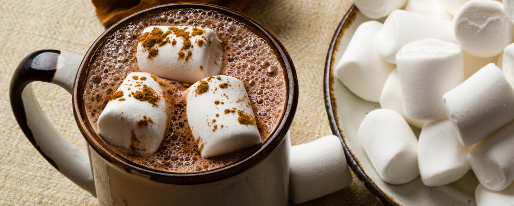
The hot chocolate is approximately 7.4 centimeters in width.
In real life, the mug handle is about 6.3 centimeters long.
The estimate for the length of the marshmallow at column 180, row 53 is 3.2 centimeters.
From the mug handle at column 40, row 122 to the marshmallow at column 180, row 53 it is 7.3 centimeters.
